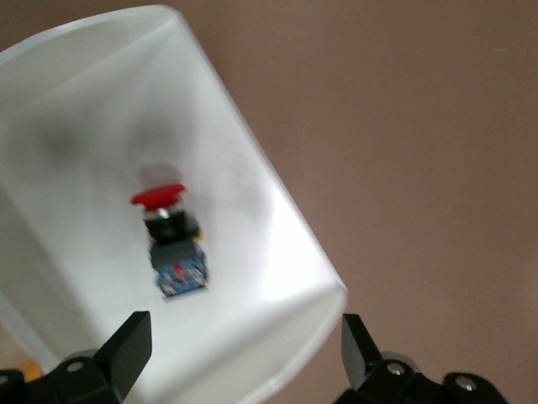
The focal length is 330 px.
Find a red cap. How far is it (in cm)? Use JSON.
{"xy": [161, 197], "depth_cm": 24.8}
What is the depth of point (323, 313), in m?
0.275
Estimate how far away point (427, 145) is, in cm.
42.9
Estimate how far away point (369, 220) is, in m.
0.430
